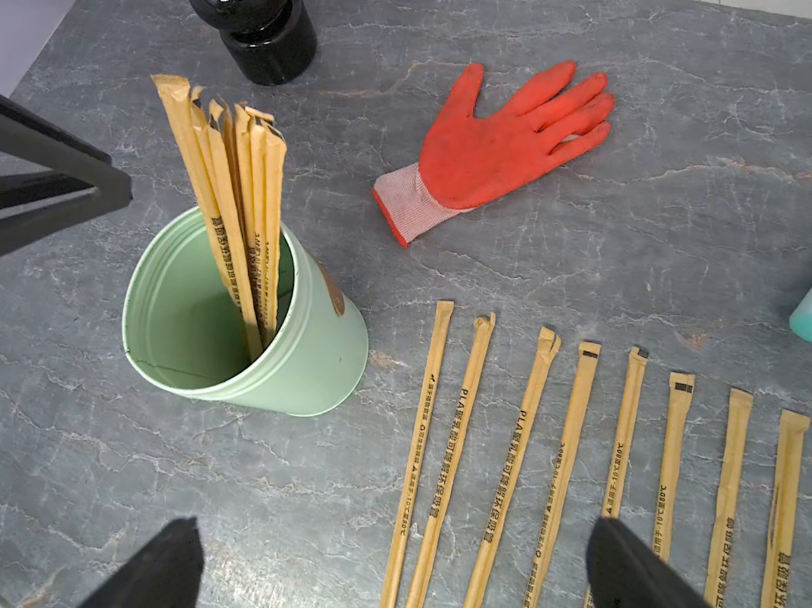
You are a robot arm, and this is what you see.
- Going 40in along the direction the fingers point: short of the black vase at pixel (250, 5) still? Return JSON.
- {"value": false}
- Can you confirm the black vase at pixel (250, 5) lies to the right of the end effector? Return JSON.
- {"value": false}
